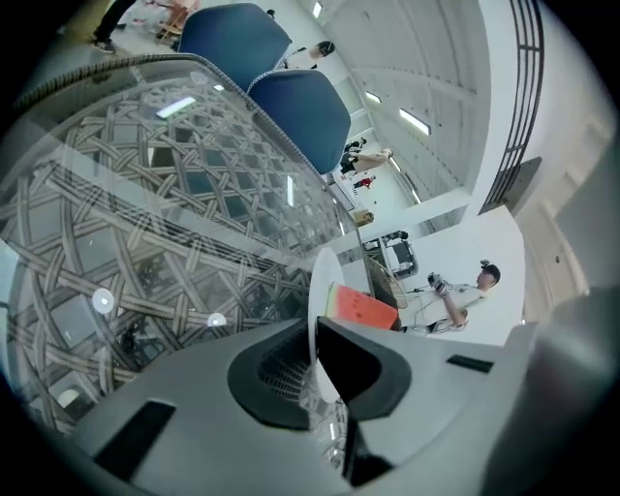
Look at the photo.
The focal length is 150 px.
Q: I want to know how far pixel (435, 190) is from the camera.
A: 343.4 centimeters
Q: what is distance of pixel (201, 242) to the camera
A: 9.5 centimeters
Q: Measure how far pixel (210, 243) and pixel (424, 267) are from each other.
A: 337.9 centimeters
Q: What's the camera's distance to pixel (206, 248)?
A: 9.7 centimeters
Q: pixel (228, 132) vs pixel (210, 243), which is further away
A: pixel (228, 132)
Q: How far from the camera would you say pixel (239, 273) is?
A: 11.4 centimeters
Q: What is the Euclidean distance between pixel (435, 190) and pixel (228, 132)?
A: 524.1 centimeters
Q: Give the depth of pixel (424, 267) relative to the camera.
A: 249.6 centimeters
